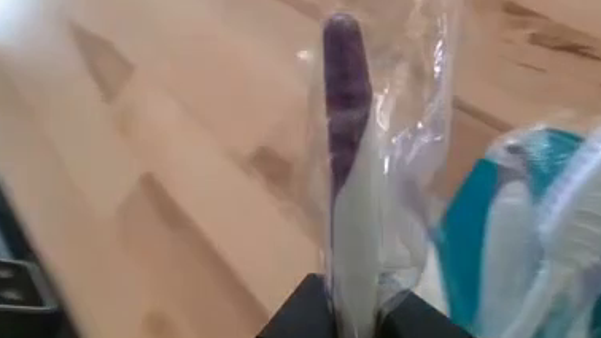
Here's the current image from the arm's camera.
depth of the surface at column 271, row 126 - 10.6 inches
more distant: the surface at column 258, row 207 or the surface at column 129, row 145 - the surface at column 129, row 145
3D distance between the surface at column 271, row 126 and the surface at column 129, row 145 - 4.1 inches
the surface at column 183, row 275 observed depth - 10.3 inches
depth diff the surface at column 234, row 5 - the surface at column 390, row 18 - 2.4 inches
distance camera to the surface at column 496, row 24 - 8.9 inches
